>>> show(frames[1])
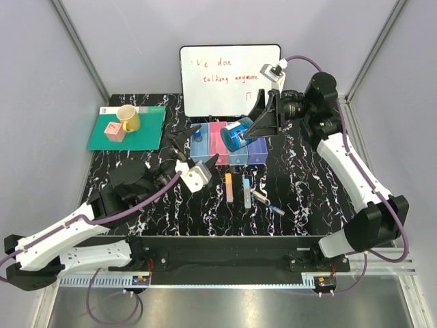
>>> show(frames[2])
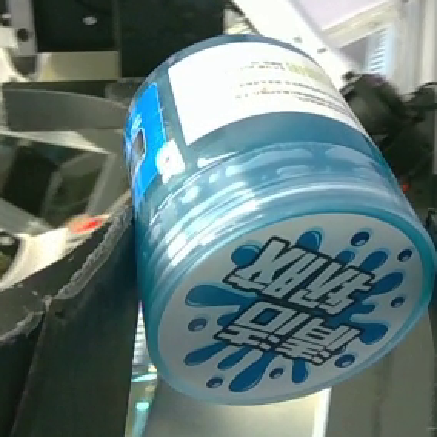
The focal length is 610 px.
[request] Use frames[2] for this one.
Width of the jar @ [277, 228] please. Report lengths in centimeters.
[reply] about 6 centimetres
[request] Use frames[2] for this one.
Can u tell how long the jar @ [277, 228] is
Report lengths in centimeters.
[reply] about 9 centimetres
